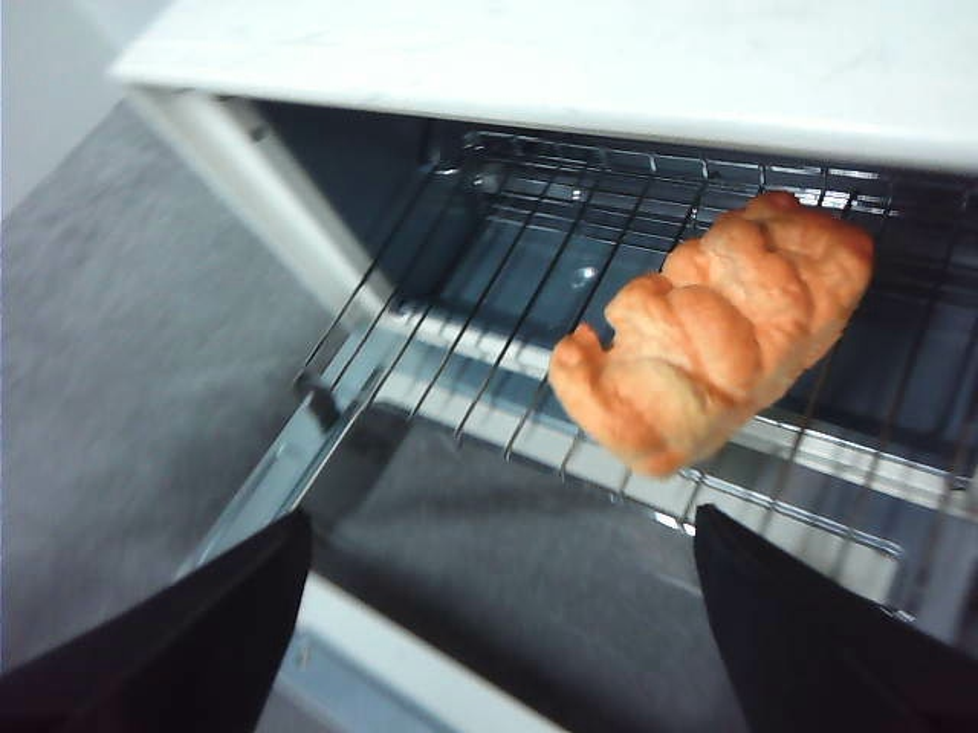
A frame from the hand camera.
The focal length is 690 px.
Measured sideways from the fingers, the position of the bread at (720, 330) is 6.1 cm right.
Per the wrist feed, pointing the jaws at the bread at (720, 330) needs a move up.
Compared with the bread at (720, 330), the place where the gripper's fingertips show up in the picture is lower.
